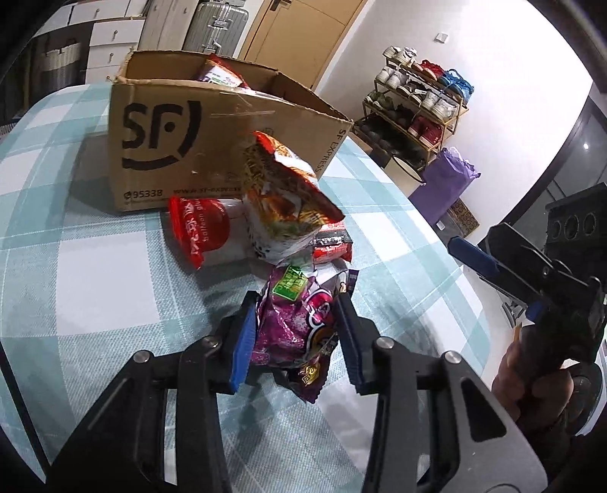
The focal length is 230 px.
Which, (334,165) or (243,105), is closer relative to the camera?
(243,105)

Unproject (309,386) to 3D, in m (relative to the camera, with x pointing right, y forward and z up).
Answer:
(0.006, 0.110, -0.081)

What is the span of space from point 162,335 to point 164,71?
9.90 inches

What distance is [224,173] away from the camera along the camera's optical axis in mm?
155

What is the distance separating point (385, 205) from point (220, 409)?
1.129 ft

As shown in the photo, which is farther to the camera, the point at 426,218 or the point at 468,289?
the point at 426,218

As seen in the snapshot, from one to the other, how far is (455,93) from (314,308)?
64.41 inches

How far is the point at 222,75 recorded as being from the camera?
6.29 inches

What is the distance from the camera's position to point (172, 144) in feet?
0.375

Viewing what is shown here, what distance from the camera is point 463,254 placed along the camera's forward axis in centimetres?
16.9

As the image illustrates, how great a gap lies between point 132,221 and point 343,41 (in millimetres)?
2684

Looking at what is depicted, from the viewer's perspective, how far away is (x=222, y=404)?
0.319 ft

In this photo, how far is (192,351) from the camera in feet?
0.215

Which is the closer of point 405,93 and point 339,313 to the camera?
point 339,313

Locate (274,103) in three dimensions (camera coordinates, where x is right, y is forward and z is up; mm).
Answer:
(-15, 127, 84)

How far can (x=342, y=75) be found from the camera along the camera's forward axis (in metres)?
1.939

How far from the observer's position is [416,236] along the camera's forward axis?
0.335m
